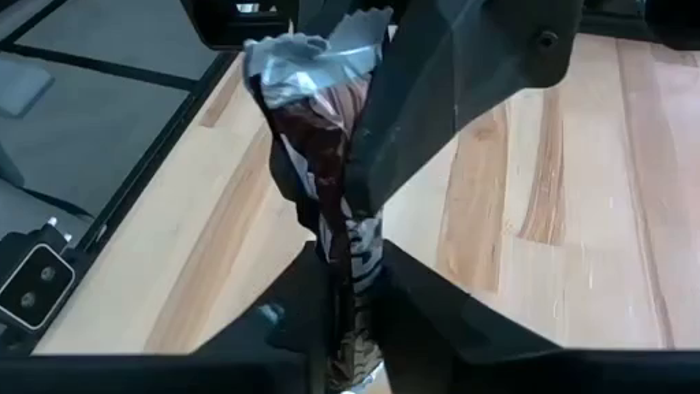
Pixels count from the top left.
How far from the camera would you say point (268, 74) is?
Roughly 3.0 in.
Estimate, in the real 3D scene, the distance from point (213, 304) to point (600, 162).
Roughly 12.6 in.
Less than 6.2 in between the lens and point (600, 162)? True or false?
False.
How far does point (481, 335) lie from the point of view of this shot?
Roughly 2.6 in.
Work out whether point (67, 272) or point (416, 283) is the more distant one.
Point (67, 272).
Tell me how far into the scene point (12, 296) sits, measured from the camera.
Roughly 9.4 in.
